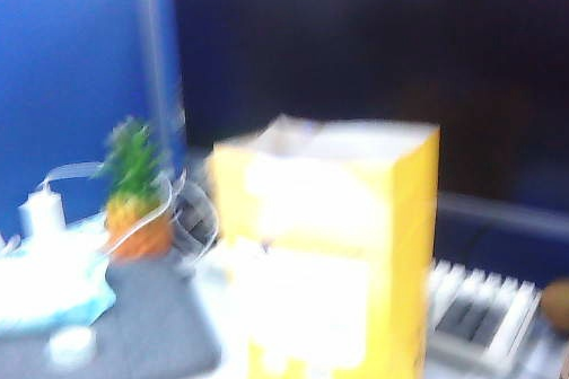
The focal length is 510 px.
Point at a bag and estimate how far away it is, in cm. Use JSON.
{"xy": [338, 284], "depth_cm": 38.3}
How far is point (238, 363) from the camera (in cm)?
58.1
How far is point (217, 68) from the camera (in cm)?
68.6
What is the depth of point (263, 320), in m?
0.44
